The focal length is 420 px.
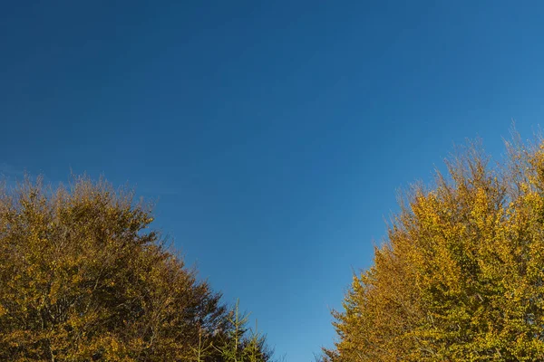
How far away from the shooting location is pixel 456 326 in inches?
925

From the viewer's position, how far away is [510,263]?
66.3ft

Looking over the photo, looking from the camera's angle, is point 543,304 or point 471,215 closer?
point 543,304

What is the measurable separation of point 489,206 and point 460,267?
6.19 meters

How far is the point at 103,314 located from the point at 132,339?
8.15ft

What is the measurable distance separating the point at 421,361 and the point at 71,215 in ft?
75.8

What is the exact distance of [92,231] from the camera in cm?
2780

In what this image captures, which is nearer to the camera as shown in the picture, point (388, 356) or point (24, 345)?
point (24, 345)

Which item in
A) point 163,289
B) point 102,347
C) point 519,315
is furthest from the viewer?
point 163,289

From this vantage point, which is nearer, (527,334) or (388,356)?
(527,334)

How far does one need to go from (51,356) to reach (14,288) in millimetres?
4119

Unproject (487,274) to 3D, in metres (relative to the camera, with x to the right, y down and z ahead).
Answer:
(10.40, 4.53, 20.31)

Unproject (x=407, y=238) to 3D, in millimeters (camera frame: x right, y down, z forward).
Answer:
(10522, 4469, 32656)

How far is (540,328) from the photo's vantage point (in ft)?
63.0

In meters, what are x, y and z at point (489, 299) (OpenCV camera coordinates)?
(10.96, 5.97, 21.23)

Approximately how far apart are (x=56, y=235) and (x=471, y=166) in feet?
92.4

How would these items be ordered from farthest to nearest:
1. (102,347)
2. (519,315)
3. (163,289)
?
(163,289) > (102,347) > (519,315)

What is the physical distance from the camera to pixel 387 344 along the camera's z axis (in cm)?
2723

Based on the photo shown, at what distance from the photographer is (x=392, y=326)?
27891 millimetres

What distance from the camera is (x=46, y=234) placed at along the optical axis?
25891mm

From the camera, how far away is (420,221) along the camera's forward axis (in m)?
26.5

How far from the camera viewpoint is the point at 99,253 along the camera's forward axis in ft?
83.5

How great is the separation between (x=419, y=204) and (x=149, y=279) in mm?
19160
